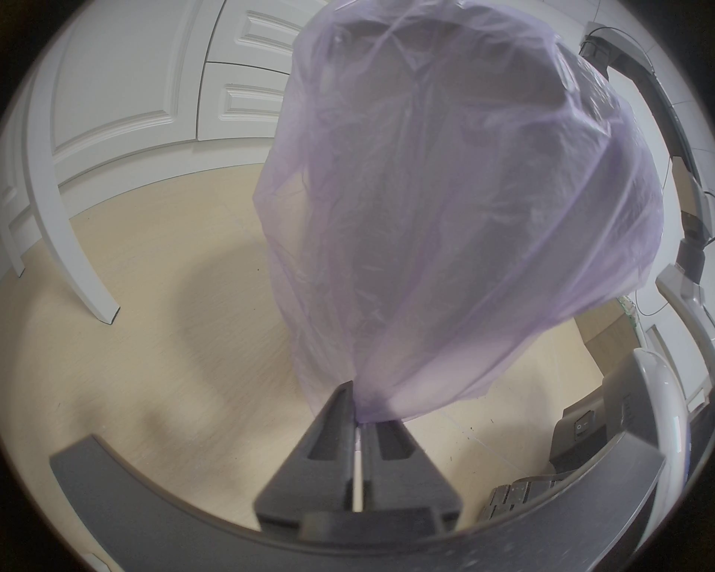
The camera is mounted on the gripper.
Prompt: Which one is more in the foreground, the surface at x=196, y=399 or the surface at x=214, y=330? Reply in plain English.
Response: Of the surface at x=196, y=399 and the surface at x=214, y=330, the camera is closer to the surface at x=196, y=399.

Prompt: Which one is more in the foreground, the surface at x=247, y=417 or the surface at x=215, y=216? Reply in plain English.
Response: Of the surface at x=247, y=417 and the surface at x=215, y=216, the camera is closer to the surface at x=247, y=417.

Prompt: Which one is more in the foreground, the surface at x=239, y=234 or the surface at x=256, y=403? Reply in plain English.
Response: Of the surface at x=239, y=234 and the surface at x=256, y=403, the camera is closer to the surface at x=256, y=403.

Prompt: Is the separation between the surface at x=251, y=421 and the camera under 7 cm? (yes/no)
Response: No

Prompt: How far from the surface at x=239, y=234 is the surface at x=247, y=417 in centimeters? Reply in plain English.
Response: Measured in 3D, the distance from the surface at x=247, y=417 to the surface at x=239, y=234 is 26.1 cm.

